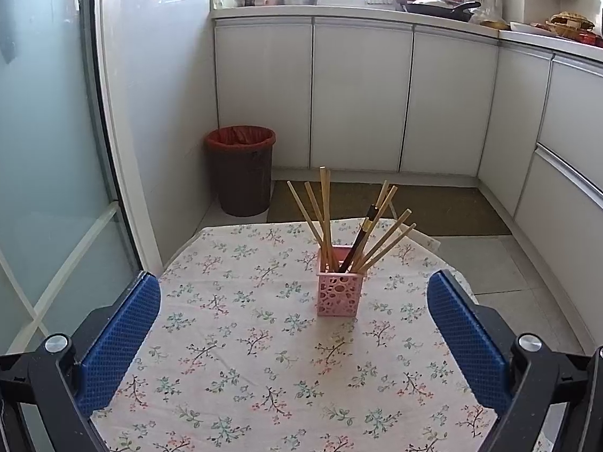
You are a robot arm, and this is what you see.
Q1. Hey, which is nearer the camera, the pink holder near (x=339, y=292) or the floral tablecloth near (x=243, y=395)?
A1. the floral tablecloth

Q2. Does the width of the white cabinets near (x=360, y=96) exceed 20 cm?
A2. yes

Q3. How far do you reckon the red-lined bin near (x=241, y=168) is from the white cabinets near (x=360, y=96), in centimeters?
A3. roughly 55.8 cm

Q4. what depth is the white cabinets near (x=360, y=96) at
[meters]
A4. roughly 1.286 m

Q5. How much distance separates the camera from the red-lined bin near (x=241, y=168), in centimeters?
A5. roughly 116.0 cm

